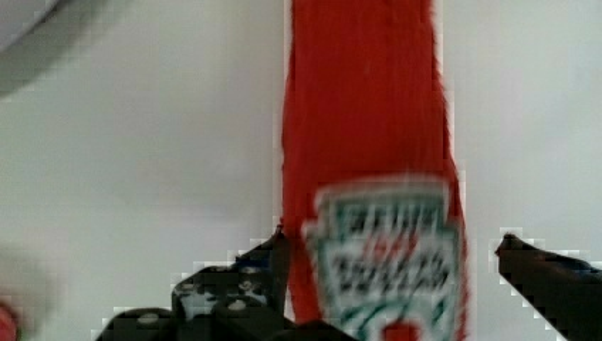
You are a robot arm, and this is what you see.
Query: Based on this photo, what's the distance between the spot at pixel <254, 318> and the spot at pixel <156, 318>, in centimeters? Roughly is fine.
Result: About 2 cm apart.
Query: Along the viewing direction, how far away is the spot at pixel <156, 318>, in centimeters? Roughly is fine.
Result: That's 10 cm.
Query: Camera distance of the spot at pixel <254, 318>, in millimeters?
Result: Estimated at 97 mm.
